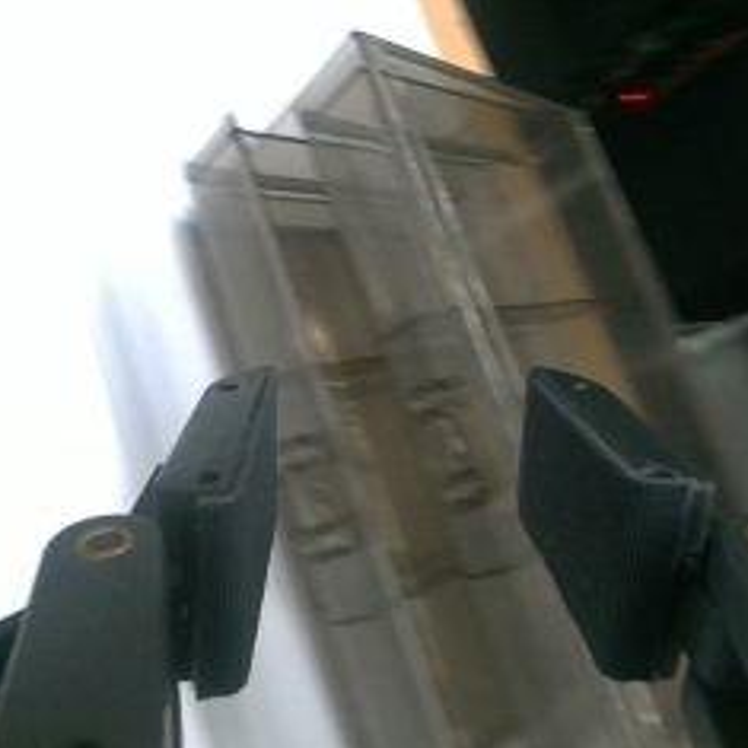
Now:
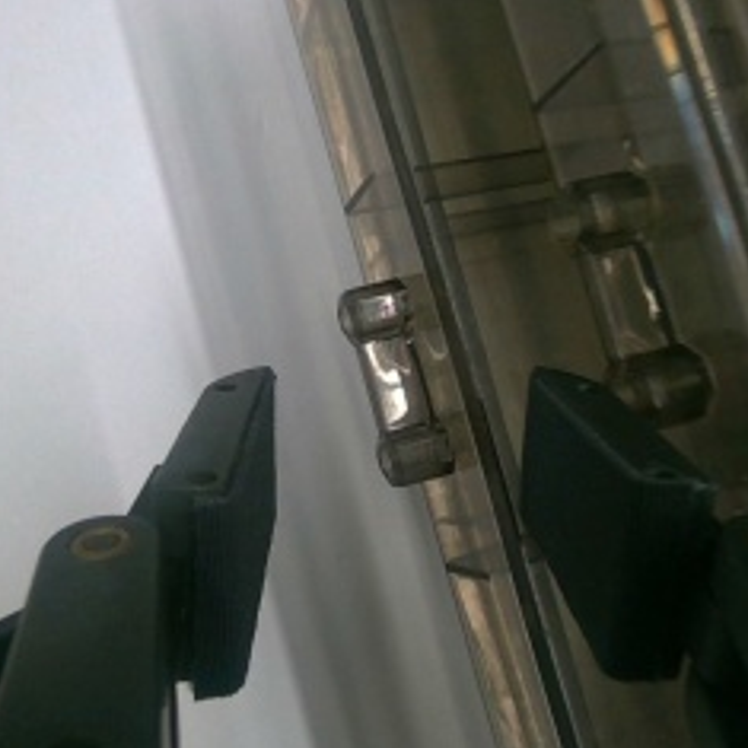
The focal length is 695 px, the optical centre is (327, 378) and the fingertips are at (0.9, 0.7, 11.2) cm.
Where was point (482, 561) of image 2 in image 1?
[367, 614]
